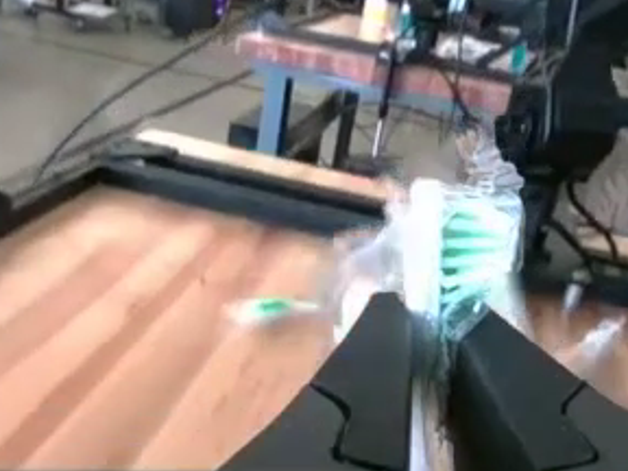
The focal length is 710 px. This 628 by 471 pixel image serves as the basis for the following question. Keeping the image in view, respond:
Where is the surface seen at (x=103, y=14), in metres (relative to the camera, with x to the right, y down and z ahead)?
(-1.468, -1.553, 4.990)

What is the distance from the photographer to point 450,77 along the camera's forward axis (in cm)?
154.8

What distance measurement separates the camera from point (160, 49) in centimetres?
480.4

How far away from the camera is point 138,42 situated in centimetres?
496.4

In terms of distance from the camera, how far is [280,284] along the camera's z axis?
20.67 inches

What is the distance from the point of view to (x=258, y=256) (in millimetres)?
561

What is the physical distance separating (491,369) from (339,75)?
1.564 meters

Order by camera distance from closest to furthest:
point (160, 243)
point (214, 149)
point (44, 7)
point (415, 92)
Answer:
point (160, 243) → point (214, 149) → point (415, 92) → point (44, 7)

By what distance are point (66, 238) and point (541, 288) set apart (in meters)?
0.375

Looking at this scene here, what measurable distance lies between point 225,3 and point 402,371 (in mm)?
5026

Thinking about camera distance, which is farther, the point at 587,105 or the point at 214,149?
the point at 214,149

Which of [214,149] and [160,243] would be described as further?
[214,149]

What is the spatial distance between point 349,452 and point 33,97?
4085mm

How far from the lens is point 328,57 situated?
158.7 centimetres

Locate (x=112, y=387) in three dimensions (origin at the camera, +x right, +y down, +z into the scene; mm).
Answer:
(-108, 82, 390)

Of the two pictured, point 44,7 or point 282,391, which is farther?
point 44,7

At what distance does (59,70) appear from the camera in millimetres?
4308

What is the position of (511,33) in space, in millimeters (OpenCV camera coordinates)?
(477, -488, 1667)

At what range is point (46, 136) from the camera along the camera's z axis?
3.281 m

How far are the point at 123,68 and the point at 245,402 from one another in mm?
4478

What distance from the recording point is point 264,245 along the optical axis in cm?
58.0

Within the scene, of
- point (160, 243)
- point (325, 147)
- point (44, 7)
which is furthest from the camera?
point (44, 7)

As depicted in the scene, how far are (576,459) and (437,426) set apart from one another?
0.114 feet
